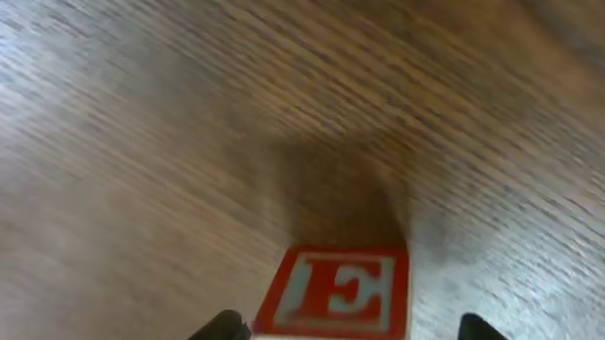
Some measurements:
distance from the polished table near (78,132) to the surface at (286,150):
5.1 centimeters
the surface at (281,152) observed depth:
10.1 centimeters
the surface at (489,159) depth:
9.0 centimeters
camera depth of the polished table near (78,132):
11.2 centimeters
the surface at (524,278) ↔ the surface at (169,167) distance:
8.9 centimeters
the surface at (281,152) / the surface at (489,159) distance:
4.5 centimeters
